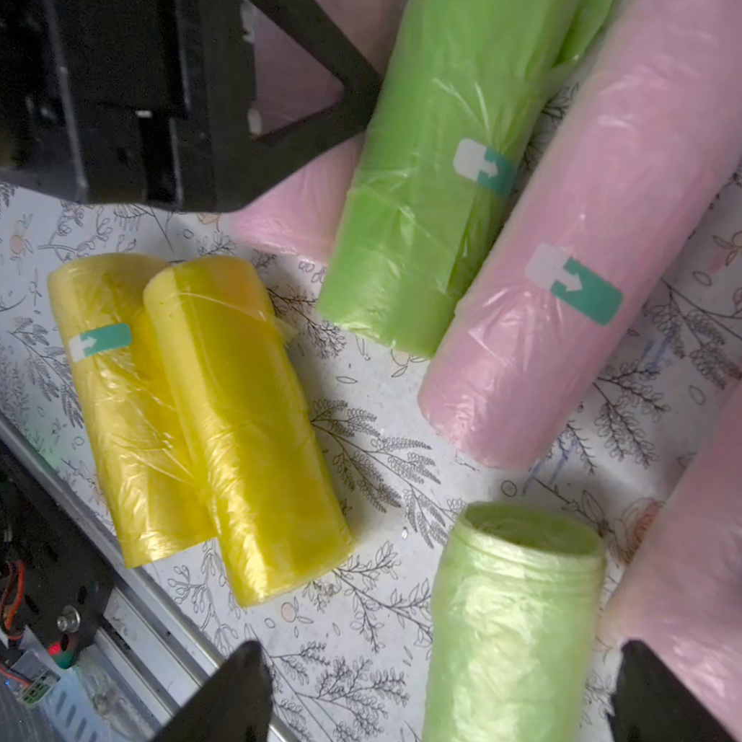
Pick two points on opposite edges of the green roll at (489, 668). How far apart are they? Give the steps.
Actual span ≈ 5.0 cm
Edge pixels: (430, 659), (584, 684)
Span in the image = sqrt((584 - 430)^2 + (684 - 659)^2) = 156 px
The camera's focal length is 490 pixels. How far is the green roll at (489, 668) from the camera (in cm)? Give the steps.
Distance from the camera = focal length * actual span / span in the image = 490 * 5.0 / 156 = 15.7 cm
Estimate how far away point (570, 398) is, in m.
0.150
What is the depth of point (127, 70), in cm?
10.5
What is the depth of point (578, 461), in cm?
18.3
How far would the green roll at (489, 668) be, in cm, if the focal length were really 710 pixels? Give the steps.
Distance from the camera = focal length * actual span / span in the image = 710 * 5.0 / 156 = 22.8 cm
